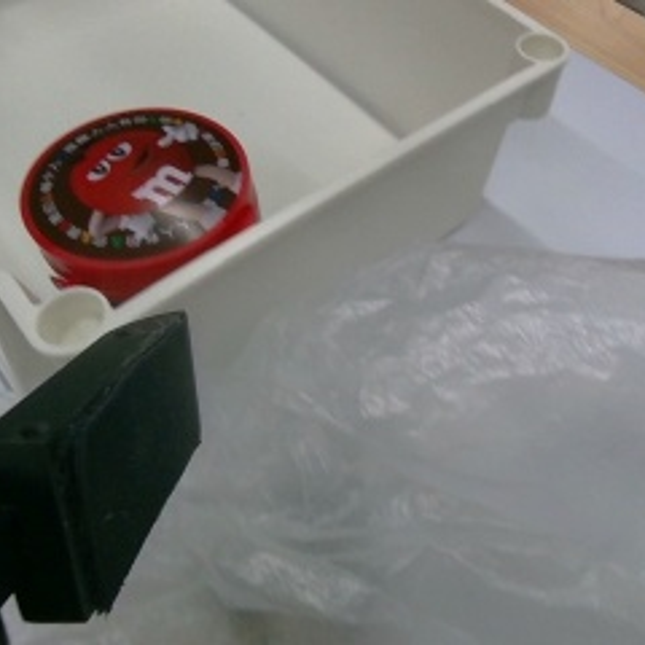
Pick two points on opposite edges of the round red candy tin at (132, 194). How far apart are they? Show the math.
Real size ~ 6.4 cm
Opposite edges: (40, 249), (232, 136)
Size in the image = sqrt((232 - 40)**2 + (249 - 136)**2) = 223 px
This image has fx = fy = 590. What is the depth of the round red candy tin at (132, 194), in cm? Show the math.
Depth = focal length * real size / size in the image = 590 * 6.4 / 223 = 16.9 cm
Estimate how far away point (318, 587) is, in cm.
17.8
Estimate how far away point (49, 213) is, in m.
0.16
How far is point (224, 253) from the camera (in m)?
0.15
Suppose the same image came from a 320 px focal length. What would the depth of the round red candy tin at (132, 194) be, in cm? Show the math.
Depth = focal length * real size / size in the image = 320 * 6.4 / 223 = 9.2 cm
